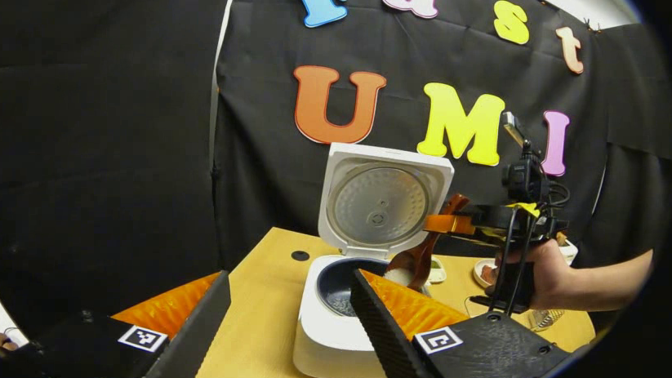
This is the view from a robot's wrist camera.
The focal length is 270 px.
Of the white rice cooker near 336,345 and the spot at 279,318, nearest the camera position is the white rice cooker near 336,345.
The spot at 449,140 lies at a distance from the dark inner pot near 341,279 of about 25.1 inches.
The dark inner pot near 341,279 has a depth from the camera of 18.3 inches.
The spot at 177,67 appears at a camera distance of 22.5 inches.
